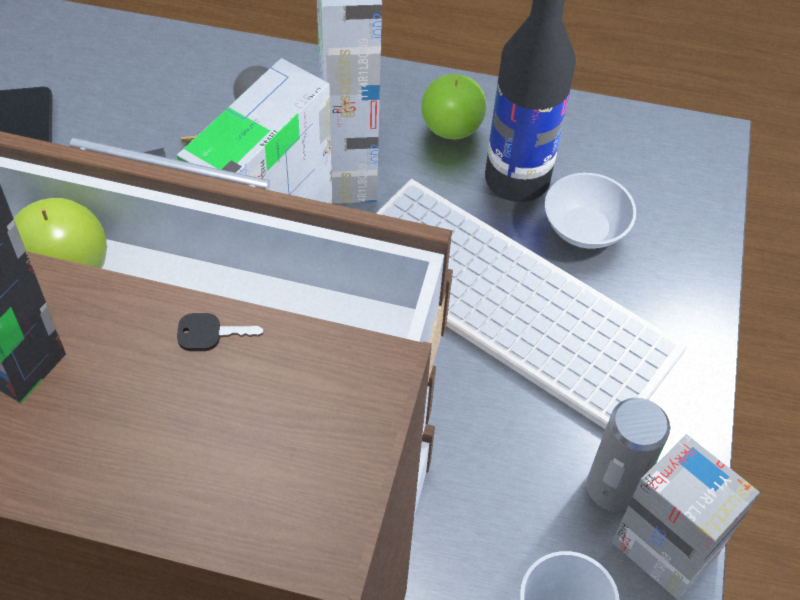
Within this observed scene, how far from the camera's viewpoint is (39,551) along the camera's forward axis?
678 millimetres

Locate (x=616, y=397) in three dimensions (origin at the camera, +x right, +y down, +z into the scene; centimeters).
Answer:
(21.5, 9.7, 116.9)

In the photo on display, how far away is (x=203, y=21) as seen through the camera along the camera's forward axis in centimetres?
246.0

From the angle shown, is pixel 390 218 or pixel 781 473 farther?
pixel 781 473

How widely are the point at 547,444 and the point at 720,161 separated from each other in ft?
1.435

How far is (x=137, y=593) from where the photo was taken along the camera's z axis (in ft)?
2.286

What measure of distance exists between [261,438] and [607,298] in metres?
0.642

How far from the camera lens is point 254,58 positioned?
144.2 centimetres

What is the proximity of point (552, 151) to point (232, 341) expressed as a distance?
2.130ft

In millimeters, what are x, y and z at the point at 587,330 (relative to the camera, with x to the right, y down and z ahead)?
(194, 31, 1213)

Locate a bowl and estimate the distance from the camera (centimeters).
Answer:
(590,210), 131.9 centimeters

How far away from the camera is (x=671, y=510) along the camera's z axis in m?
0.981

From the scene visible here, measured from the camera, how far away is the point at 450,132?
1341mm

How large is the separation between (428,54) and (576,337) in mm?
1338

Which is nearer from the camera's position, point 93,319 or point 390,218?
point 93,319

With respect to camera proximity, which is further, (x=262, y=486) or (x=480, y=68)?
(x=480, y=68)

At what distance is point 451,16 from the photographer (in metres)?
2.492

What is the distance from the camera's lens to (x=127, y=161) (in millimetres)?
800
